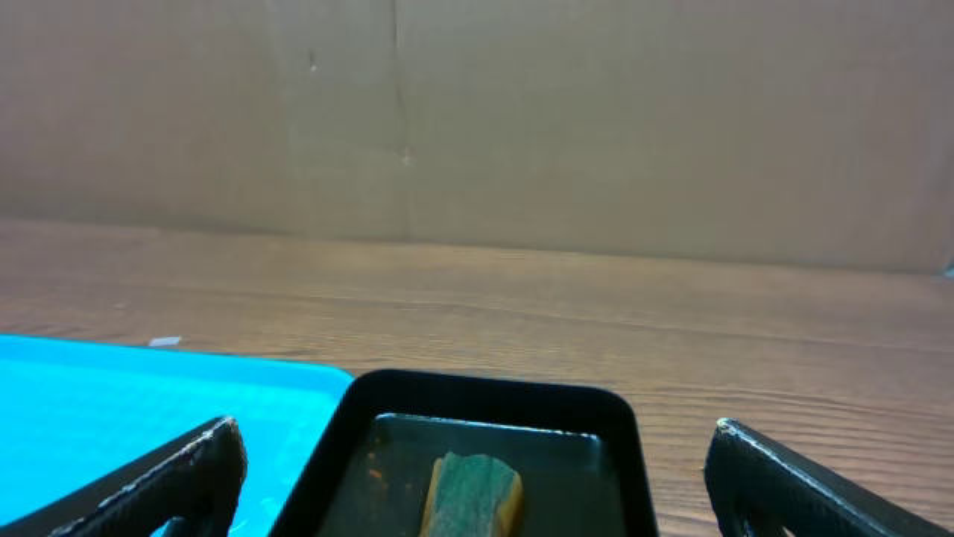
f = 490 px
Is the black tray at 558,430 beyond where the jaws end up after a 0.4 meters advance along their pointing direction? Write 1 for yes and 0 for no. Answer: 0
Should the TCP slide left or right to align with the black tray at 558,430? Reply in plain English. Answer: With respect to the fingers, the black tray at 558,430 is located on the right.
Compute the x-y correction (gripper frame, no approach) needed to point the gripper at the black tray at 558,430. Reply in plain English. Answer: The sideways and vertical offset from the gripper's axis to the black tray at 558,430 is 0.058 meters to the right and 0.172 meters down.
